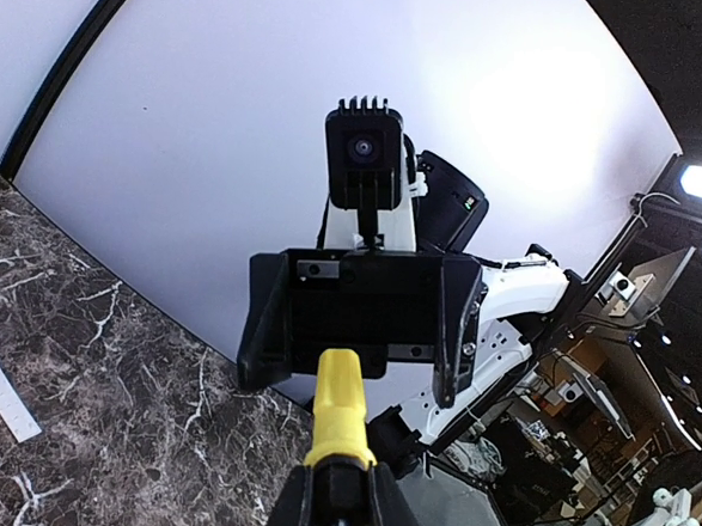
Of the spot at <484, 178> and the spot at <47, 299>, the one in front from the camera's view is the spot at <47, 299>.
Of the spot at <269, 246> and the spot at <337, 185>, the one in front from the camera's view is the spot at <337, 185>.
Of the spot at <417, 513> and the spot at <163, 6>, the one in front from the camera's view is the spot at <163, 6>.
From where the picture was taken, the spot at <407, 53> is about 60.5 cm away.
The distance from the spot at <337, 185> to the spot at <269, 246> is 48.0 cm.
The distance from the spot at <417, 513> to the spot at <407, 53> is 77.9 cm.
